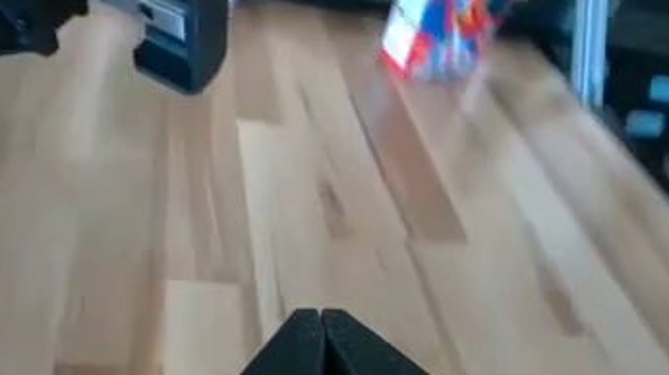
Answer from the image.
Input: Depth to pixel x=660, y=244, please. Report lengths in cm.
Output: 43.1
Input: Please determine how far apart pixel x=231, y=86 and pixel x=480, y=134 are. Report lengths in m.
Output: 0.188
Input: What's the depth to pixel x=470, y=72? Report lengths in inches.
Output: 21.4
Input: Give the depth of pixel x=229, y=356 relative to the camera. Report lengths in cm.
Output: 26.4
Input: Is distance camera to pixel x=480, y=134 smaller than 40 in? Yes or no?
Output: Yes
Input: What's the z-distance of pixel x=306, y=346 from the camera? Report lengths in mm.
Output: 86
